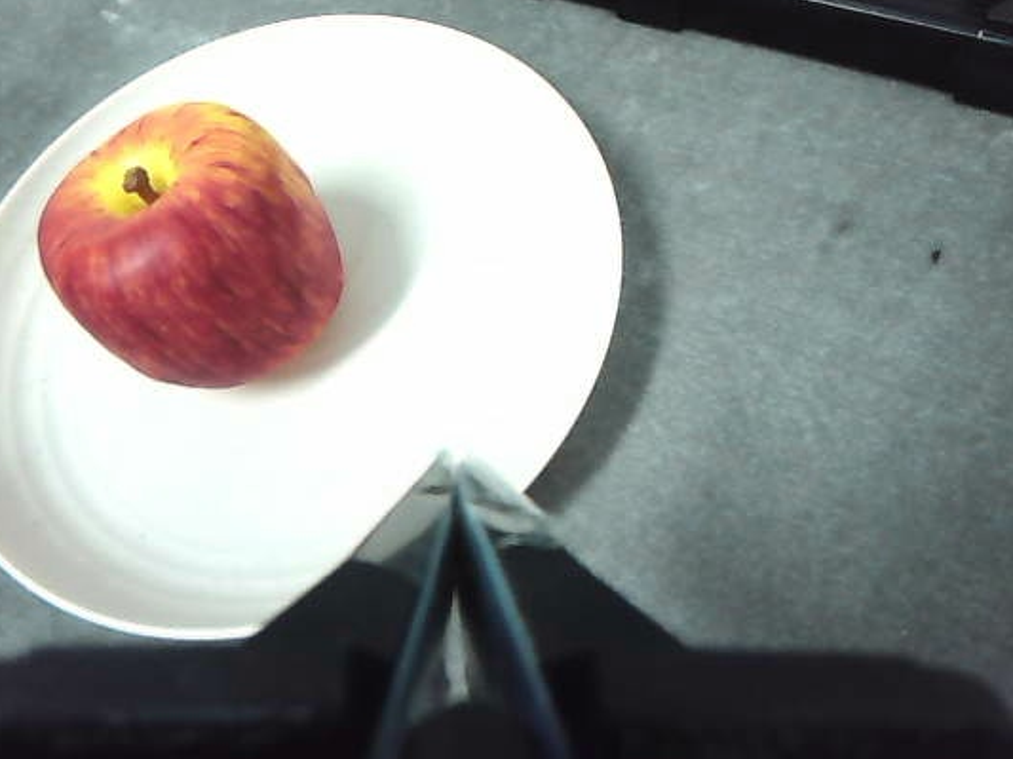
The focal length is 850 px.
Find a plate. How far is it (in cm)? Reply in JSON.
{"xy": [158, 508], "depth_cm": 23.3}
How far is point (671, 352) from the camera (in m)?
0.236
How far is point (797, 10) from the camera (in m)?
0.266
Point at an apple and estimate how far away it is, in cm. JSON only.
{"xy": [187, 242], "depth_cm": 20.0}
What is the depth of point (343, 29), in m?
0.289
